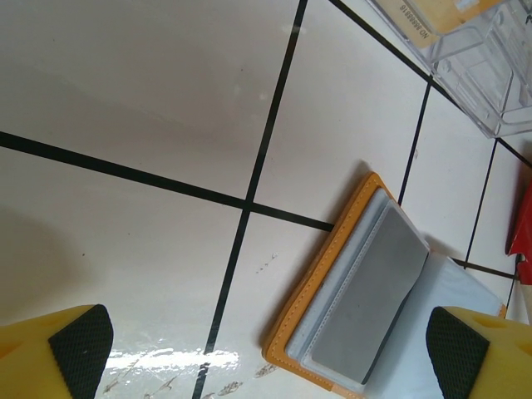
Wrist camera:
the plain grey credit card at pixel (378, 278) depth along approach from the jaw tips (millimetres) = 69
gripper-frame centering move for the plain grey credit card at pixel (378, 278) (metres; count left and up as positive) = [-0.059, -0.042]
